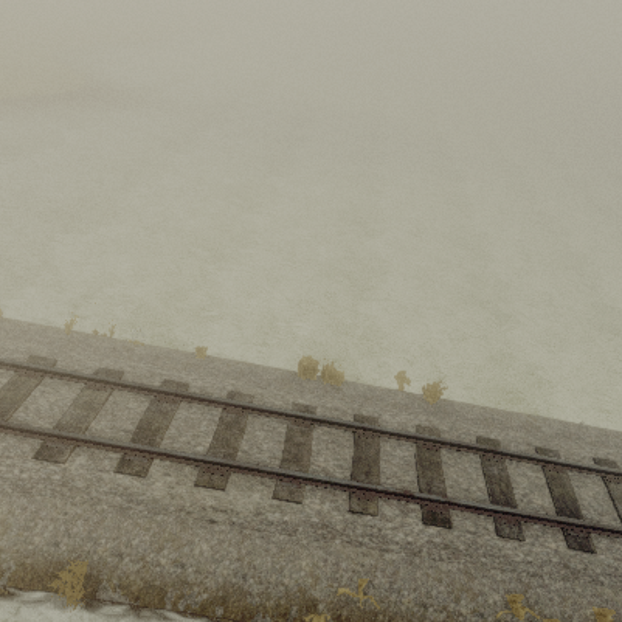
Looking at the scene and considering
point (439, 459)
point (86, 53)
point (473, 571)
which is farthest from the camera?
point (86, 53)

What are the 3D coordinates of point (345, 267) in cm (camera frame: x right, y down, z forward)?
(140, -168, 1948)

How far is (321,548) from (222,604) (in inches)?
70.3

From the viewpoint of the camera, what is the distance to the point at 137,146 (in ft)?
84.0

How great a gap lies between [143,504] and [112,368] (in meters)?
3.57

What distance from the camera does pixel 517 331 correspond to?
17.5 meters

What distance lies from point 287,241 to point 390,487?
1308 centimetres

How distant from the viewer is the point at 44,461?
29.5ft

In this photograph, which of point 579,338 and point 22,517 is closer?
point 22,517

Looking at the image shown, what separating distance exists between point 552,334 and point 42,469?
16364 millimetres

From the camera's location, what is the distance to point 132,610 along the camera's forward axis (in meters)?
7.86

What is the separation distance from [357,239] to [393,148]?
1482 cm

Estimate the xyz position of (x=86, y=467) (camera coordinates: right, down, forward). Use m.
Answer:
(-3.93, 2.78, 9.00)

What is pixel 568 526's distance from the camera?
9.15 metres

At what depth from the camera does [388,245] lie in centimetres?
2177

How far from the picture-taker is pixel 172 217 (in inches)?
797

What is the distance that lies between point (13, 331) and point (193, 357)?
13.2 feet

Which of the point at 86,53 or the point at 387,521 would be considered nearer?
the point at 387,521

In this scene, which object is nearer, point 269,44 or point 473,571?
point 473,571

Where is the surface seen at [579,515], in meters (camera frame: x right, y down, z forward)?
(5.42, 4.12, 9.42)

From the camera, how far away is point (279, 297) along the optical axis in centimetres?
1699

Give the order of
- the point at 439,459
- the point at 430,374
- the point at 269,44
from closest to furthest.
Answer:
the point at 439,459 → the point at 430,374 → the point at 269,44
